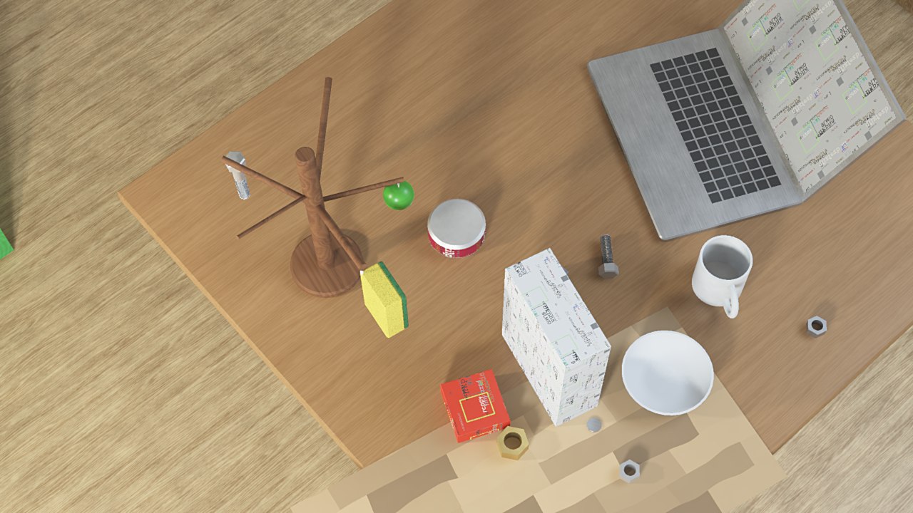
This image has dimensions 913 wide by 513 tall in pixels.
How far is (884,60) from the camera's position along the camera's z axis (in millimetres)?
3053

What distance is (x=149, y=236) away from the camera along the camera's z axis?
2861 millimetres

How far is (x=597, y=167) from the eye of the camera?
2.065m

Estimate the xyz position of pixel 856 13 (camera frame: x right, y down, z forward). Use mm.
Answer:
(915, -558, 3114)

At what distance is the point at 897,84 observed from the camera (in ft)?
9.916

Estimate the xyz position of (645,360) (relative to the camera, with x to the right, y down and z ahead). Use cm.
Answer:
(26.6, 14.6, 191.0)

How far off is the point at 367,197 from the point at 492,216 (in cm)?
19.0

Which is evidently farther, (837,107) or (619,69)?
(619,69)

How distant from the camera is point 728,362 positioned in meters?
1.915

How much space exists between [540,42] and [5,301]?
1.302 metres

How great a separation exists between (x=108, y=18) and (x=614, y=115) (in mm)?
1503

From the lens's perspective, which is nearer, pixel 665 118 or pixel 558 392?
pixel 558 392

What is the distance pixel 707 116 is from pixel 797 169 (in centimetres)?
16.2

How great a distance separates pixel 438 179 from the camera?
2058 millimetres

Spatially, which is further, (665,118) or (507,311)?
(665,118)

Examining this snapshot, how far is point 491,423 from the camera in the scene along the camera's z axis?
6.056ft

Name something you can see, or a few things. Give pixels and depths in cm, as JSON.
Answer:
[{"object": "coin", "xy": [594, 425], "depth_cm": 187.0}, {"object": "nut", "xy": [818, 322], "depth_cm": 193.4}]

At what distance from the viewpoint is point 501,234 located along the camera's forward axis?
2.012 meters
